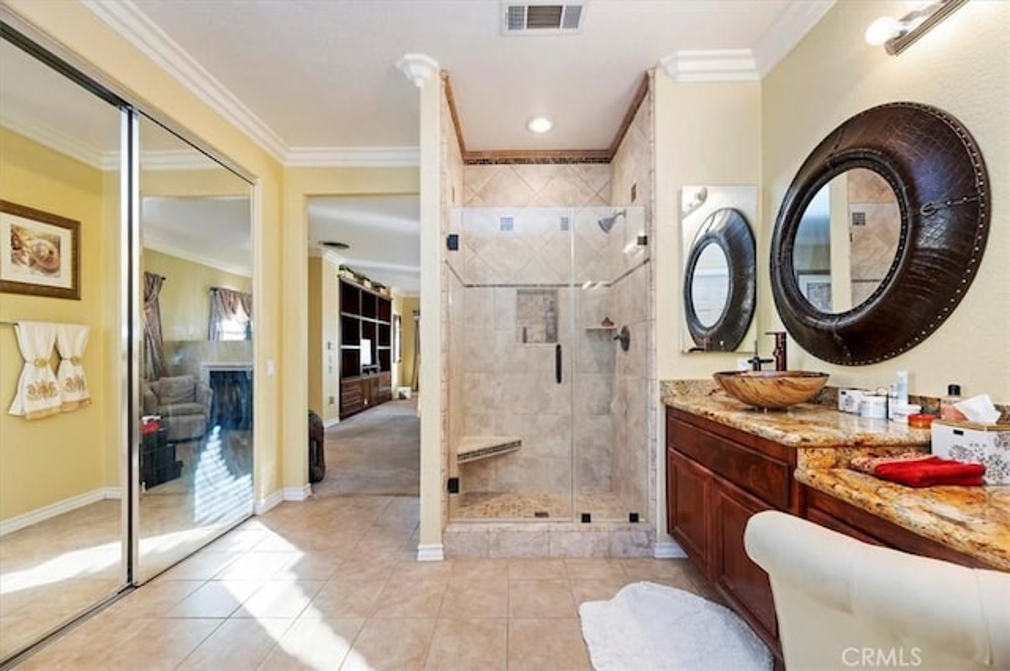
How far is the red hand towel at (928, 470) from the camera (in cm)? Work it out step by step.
Endpoints: (873, 473), (985, 470)
Real size ≈ 28.4 cm
Apparent size = √((985 − 873)² + (473 − 470)²) = 112 px
Focal length ≈ 430 px
Distance from the camera = focal length × real size ÷ apparent size = 430 × 28.4 ÷ 112 = 109.0 cm
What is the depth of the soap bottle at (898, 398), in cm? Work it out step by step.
Endpoints: (899, 370), (899, 421)
Real size ≈ 18.3 cm
Apparent size = 421 − 370 = 51 px
Distance from the camera = focal length × real size ÷ apparent size = 430 × 18.3 ÷ 51 = 154.3 cm
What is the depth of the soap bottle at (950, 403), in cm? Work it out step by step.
Endpoints: (951, 383), (953, 421)
Real size ≈ 12.2 cm
Apparent size = √((953 − 951)² + (421 − 383)²) = 38 px
Distance from the camera = focal length × real size ÷ apparent size = 430 × 12.2 ÷ 38 = 138.1 cm
